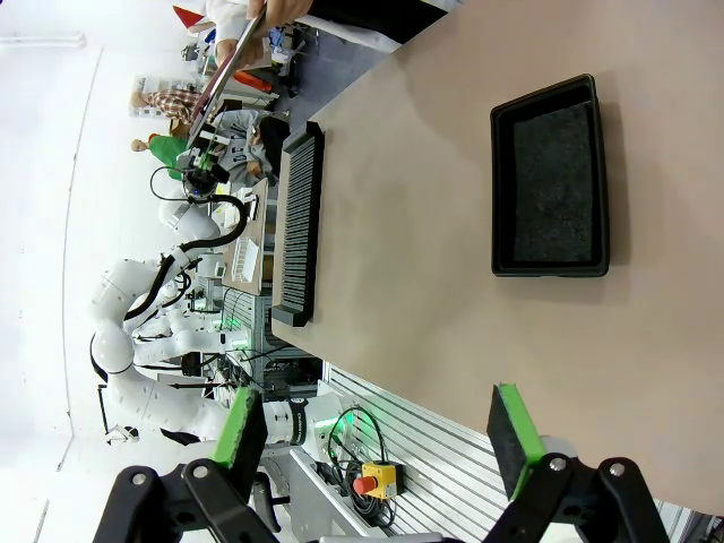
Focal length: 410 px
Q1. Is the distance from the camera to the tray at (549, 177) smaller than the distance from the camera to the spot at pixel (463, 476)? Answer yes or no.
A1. Yes

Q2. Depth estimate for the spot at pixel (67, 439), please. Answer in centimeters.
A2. Maybe 395.5 centimeters.

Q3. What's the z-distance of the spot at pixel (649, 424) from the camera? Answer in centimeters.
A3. 27.1 centimeters.

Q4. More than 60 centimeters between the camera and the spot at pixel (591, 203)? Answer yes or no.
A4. No

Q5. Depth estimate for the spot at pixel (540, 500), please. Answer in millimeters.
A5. Its depth is about 84 millimeters.

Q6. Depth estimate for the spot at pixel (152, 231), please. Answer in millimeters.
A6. I'd estimate 4668 millimeters.

